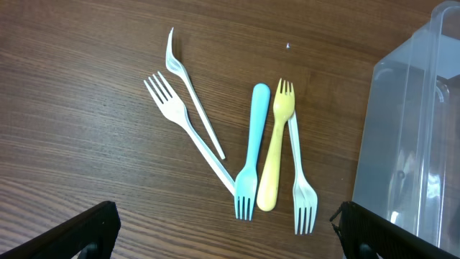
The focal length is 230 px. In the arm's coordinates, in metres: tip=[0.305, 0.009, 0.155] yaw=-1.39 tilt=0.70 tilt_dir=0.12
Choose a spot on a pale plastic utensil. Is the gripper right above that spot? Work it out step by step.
Pale plastic utensil: pixel (246, 178)
Spot straight below the gripper: (220, 196)
Offset right in the image ≈ 0.029 m
Offset up in the image ≈ 0.020 m
Image right, in the arm's axes = (cos(yaw), sin(yaw)) = (cos(-1.39), sin(-1.39)) = (0.180, -0.984)
Image up, in the arm's axes = (-sin(yaw), cos(yaw)) = (0.984, 0.180)
Move = offset right × image right + offset up × image up = 0.029 × (0.180, -0.984) + 0.020 × (0.984, 0.180) = (0.025, -0.025) m
New position = tip + move = (0.305, 0.009) + (0.025, -0.025) = (0.330, -0.016) m
Distance to move = √(0.025² + (-0.025)²) = 0.035 m
Lined up (within 0.02 m)? 0.035 ≥ 0.02, so no
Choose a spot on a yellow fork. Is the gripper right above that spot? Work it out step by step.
Yellow fork: pixel (283, 103)
Spot straight below the gripper: (220, 196)
Offset right in the image ≈ 0.074 m
Offset up in the image ≈ 0.109 m
Image right, in the arm's axes = (cos(yaw), sin(yaw)) = (cos(-1.39), sin(-1.39)) = (0.180, -0.984)
Image up, in the arm's axes = (-sin(yaw), cos(yaw)) = (0.984, 0.180)
Move = offset right × image right + offset up × image up = 0.074 × (0.180, -0.984) + 0.109 × (0.984, 0.180) = (0.121, -0.053) m
New position = tip + move = (0.305, 0.009) + (0.121, -0.053) = (0.426, -0.044) m
Distance to move = √(0.121² + (-0.053)²) = 0.132 m
Lined up (within 0.02 m)? 0.132 ≥ 0.02, so no
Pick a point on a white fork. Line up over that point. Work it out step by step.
White fork: pixel (305, 198)
Spot straight below the gripper: (220, 196)
Offset right in the image ≈ 0.096 m
Offset up in the image ≈ -0.001 m
Image right, in the arm's axes = (cos(yaw), sin(yaw)) = (cos(-1.39), sin(-1.39)) = (0.180, -0.984)
Image up, in the arm's axes = (-sin(yaw), cos(yaw)) = (0.984, 0.180)
Move = offset right × image right + offset up × image up = 0.096 × (0.180, -0.984) + (-0.001) × (0.984, 0.180) = (0.016, -0.095) m
New position = tip + move = (0.305, 0.009) + (0.016, -0.095) = (0.321, -0.086) m
Distance to move = √(0.016² + (-0.095)²) = 0.096 m
Lined up before the move (within 0.02 m)? 0.096 ≥ 0.02, so no
